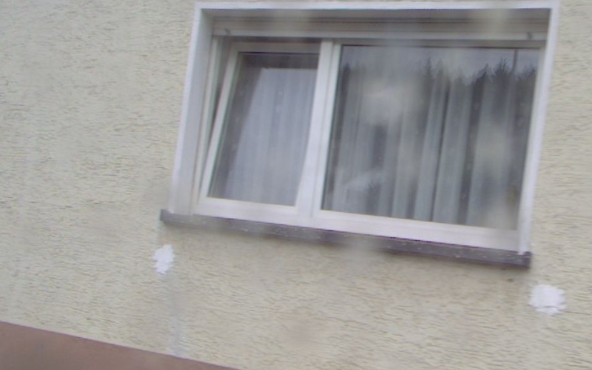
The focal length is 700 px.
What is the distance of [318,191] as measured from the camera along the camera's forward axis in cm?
477

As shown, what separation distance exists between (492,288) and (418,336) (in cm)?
52

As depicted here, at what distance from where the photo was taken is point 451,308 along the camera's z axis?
3.95 metres

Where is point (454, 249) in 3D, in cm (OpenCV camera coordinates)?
(91, 35, 399)

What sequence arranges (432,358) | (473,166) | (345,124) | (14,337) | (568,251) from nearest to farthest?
1. (568,251)
2. (432,358)
3. (473,166)
4. (345,124)
5. (14,337)

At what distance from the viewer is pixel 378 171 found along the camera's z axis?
487 cm

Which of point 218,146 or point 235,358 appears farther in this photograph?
point 218,146

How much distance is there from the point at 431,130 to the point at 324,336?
4.97 feet

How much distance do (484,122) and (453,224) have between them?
69cm

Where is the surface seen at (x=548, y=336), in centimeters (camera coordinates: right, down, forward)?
(138, 79, 364)

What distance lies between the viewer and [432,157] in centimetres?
471

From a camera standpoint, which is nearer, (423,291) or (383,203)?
(423,291)

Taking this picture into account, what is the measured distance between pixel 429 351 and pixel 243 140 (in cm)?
226

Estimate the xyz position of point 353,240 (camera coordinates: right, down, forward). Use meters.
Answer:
(0.35, 0.32, 4.30)

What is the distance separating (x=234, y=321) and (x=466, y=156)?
6.02 feet

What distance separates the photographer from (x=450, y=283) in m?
3.98

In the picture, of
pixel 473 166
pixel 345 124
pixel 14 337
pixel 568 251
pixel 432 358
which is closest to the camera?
pixel 568 251

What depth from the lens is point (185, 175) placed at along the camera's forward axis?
16.8ft

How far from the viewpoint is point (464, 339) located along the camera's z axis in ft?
12.7

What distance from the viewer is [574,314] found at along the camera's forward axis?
3594 millimetres

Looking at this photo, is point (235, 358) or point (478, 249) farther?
point (235, 358)

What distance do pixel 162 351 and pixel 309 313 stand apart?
3.73ft

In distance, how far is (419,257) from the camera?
4.10 metres
